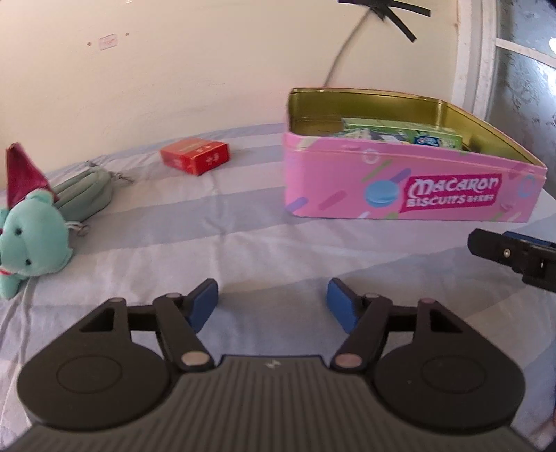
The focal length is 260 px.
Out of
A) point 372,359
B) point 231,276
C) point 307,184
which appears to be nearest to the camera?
point 372,359

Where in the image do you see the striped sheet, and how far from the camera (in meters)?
[263,216], 0.224 meters

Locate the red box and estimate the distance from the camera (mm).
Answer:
[196,155], 282 mm

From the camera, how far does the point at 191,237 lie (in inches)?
8.16

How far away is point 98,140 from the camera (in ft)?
1.29

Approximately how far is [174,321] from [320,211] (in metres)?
0.16

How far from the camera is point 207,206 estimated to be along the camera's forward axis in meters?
0.24

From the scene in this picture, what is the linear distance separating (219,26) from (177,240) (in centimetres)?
36.0

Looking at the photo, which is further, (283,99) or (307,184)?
(283,99)

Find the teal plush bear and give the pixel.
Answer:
(33, 243)

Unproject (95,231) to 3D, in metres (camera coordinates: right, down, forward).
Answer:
(-0.180, 0.005, 0.222)

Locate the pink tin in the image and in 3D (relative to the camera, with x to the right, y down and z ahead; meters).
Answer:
[399, 184], at (0.100, -0.034, 0.187)

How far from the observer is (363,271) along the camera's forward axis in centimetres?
17.0

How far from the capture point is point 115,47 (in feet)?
0.99

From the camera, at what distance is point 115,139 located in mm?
405

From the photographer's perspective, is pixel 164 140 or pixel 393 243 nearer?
pixel 393 243

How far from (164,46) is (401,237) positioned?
1.437ft

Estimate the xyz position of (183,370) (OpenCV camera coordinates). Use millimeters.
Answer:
(-23, 37, 57)

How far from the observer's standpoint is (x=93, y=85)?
12.98 inches

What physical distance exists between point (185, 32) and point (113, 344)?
1.469ft

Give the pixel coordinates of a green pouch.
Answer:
[85, 189]

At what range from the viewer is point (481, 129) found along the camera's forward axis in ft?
0.90
